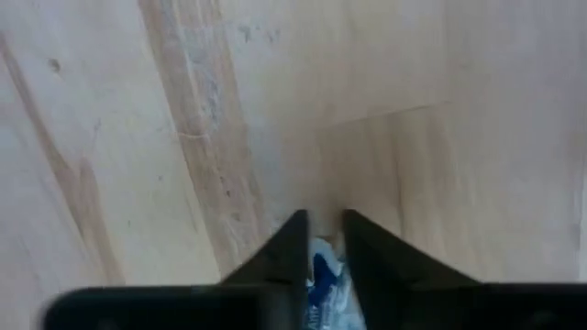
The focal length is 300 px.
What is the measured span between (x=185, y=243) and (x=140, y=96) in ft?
0.175

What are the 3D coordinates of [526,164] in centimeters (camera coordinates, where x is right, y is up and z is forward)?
(8.2, 0.1, 10.4)

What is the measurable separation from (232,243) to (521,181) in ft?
0.350

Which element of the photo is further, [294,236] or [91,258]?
[91,258]

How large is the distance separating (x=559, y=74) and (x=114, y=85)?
0.146 m

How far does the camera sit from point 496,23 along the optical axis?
0.093 meters

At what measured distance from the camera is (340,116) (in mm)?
99

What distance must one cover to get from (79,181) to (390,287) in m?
0.105

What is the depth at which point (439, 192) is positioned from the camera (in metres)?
0.106

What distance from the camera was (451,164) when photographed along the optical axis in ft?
0.339

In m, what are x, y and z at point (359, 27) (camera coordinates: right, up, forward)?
(0.020, 0.044, 0.092)

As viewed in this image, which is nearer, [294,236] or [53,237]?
[294,236]

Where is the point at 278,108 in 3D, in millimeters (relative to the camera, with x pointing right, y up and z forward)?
(-6, 19, 98)

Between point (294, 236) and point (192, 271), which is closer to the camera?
point (294, 236)

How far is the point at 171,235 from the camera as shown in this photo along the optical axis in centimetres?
10.7

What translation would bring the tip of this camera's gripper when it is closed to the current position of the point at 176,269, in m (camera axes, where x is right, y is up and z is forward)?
(-0.055, -0.019, 0.001)

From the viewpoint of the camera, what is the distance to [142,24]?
9.1cm

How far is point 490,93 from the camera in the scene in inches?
3.85

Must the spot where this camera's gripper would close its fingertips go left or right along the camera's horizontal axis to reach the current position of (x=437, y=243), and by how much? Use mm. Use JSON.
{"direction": "right", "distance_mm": 43}

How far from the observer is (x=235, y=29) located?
0.302ft

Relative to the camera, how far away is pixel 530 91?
9.8 cm

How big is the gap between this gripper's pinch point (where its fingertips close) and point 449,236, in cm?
4.8

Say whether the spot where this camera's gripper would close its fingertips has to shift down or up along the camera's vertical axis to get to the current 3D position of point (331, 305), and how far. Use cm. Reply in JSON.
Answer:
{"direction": "down", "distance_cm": 2.8}

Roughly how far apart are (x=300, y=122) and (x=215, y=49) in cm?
3.5
